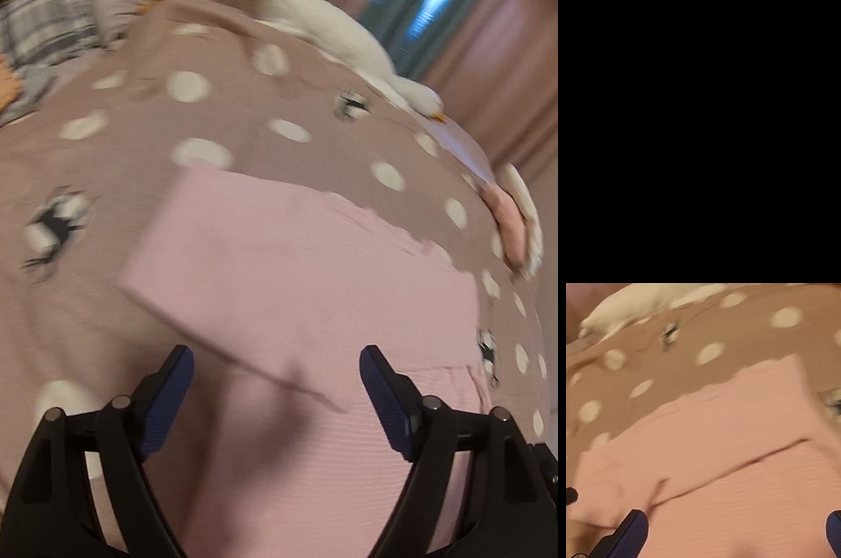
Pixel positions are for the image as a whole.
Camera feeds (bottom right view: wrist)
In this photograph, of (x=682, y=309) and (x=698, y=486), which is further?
(x=682, y=309)

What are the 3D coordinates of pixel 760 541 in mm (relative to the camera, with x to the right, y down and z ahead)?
(52, 115, 194)

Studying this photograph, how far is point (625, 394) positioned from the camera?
2.064ft

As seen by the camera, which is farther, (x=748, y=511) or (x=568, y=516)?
(x=568, y=516)

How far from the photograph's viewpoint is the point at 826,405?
0.892 feet

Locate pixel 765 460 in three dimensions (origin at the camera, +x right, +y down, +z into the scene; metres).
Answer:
(0.072, 0.047, 0.257)

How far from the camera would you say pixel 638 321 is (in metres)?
0.72

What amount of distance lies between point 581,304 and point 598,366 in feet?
3.60

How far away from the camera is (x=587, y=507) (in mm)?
372

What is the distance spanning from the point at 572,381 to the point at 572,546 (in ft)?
1.95

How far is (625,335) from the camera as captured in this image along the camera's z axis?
27.59 inches

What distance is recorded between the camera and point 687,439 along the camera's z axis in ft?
1.15

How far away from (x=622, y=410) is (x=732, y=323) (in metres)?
0.35

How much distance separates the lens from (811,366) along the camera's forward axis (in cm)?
34.2

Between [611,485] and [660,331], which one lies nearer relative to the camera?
[611,485]

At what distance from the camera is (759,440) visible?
0.28 m

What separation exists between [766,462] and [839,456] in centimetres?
8.4
